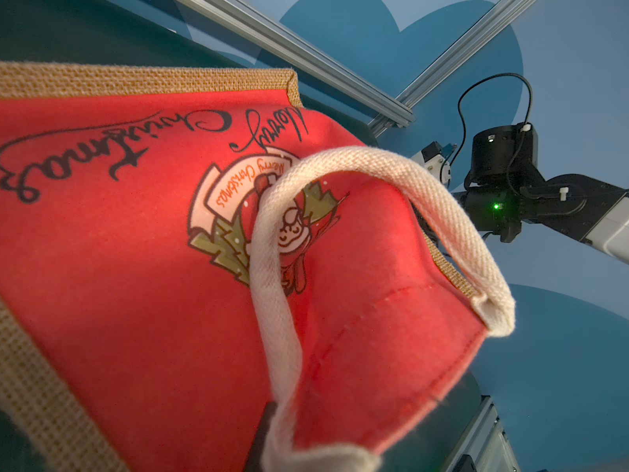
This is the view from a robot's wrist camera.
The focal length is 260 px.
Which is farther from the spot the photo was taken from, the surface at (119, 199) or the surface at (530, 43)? The surface at (530, 43) is further away.
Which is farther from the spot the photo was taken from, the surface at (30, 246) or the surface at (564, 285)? The surface at (564, 285) is further away.
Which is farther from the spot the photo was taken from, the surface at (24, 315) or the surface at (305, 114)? The surface at (305, 114) is further away.
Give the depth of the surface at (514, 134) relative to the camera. Roughly 35.7 cm.
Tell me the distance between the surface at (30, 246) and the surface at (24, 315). Approximately 2.4 cm.
